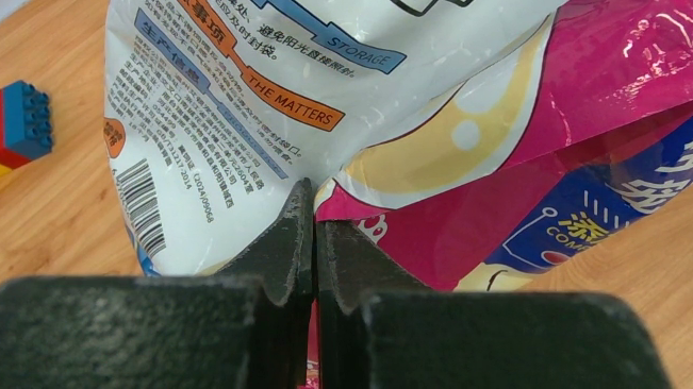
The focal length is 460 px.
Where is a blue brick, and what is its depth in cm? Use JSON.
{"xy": [28, 139], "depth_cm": 38.0}
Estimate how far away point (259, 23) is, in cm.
11.4
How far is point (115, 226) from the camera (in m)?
0.358
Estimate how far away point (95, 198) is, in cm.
37.3
